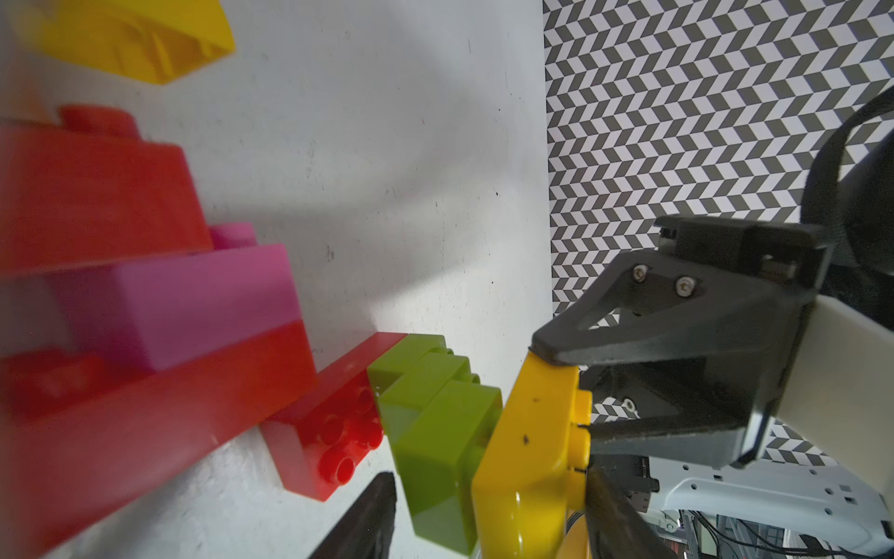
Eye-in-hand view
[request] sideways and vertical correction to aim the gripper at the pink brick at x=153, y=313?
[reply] left 5.9 centimeters, up 6.1 centimeters
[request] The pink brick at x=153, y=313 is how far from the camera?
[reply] 5.7 centimeters
